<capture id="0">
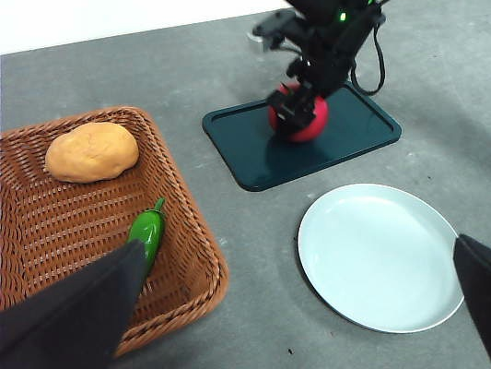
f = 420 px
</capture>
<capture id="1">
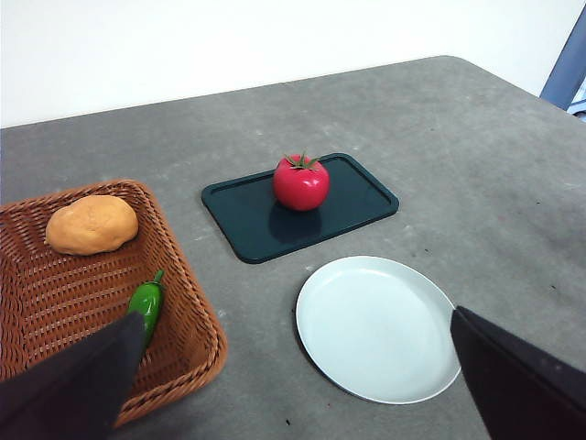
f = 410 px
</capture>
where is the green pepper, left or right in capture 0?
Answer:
Left.
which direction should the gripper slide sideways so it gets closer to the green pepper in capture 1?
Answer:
Left.
